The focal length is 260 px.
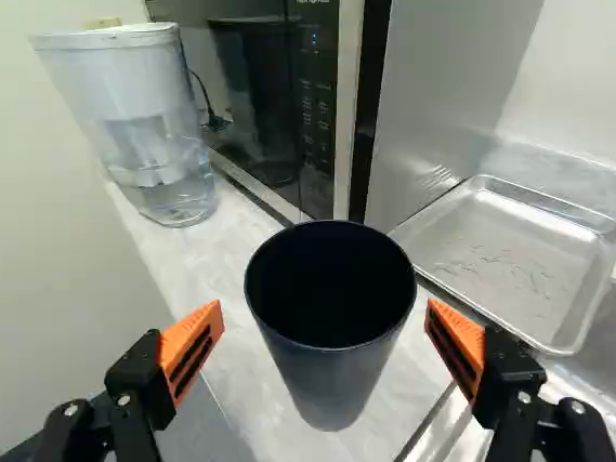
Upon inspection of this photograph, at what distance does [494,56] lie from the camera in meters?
0.324

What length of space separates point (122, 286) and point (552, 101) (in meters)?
1.148

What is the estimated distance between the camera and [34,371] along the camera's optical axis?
0.783 meters

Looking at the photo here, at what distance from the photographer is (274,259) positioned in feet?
0.527

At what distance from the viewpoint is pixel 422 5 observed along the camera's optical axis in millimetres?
205

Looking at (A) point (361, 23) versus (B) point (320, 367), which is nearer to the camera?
(B) point (320, 367)

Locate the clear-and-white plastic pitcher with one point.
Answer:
(140,119)

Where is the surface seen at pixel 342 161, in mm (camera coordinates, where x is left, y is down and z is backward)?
(-34, -65, -249)

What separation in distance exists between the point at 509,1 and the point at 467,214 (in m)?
0.284

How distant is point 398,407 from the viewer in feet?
0.723

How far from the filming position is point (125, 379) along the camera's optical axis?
0.104 metres

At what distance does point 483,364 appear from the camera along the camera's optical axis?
10.8cm

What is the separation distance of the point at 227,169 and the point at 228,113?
5.06 inches

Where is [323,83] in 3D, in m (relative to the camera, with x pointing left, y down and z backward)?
(-0.014, -0.126, -0.230)

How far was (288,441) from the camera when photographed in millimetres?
208

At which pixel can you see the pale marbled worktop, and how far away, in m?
(215,259), 0.388 m

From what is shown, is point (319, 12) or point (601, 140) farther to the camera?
point (601, 140)

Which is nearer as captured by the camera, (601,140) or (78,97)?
(78,97)

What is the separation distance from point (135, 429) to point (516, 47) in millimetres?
550
